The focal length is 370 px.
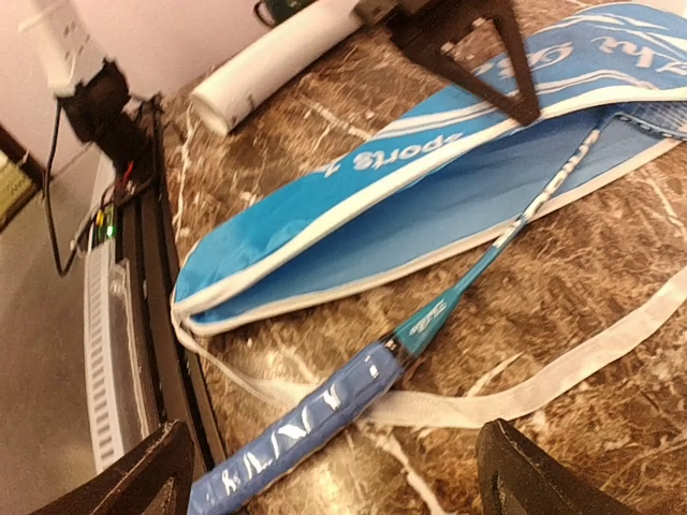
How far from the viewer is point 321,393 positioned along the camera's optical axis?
179mm

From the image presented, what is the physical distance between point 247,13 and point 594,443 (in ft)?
2.422

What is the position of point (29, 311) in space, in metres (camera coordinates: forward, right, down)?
(0.361, -0.395, 0.069)

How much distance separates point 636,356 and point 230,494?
0.773ft

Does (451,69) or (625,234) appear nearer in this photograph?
(451,69)

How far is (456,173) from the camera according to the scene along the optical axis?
0.249 m

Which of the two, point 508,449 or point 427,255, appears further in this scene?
point 427,255

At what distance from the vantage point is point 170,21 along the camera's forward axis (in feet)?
1.653

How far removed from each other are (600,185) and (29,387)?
56.3 centimetres

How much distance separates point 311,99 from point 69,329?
0.360 m

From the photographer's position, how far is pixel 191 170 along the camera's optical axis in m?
0.382

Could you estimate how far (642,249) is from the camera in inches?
7.07

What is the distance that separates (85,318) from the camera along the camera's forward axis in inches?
12.18

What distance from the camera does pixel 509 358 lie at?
181 millimetres

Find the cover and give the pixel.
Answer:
[429, 172]

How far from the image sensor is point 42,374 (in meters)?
0.292

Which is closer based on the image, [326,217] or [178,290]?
[326,217]

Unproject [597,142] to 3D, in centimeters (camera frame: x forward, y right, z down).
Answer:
(22.3, 20.3, -8.9)
